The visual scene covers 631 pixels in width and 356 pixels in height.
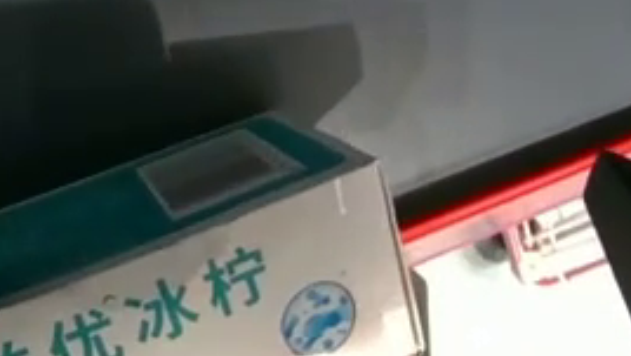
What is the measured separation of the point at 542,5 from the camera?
18.6cm

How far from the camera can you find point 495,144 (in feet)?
0.639

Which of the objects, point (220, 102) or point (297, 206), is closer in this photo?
point (297, 206)

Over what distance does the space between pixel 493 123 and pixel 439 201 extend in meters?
0.023

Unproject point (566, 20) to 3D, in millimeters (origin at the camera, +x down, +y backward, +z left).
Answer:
(-37, -190, -58)

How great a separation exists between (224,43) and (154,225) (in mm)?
50

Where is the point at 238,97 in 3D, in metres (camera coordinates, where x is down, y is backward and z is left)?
(-0.017, -0.164, 0.016)

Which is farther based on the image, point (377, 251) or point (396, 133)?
point (396, 133)

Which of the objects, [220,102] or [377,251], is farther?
[220,102]

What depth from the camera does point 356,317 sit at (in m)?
0.132

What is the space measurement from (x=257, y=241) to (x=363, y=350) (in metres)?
0.030

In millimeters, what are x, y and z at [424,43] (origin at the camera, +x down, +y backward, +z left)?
(-29, -176, -24)

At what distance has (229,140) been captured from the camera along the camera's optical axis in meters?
0.154

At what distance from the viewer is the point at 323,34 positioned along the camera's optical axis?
0.545ft

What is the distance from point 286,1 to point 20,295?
8.3cm

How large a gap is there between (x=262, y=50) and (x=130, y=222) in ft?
0.174

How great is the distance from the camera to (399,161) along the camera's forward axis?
0.185 meters

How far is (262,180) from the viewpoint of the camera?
0.429 ft

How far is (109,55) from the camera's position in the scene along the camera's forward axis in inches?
5.94

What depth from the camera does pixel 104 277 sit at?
0.113m
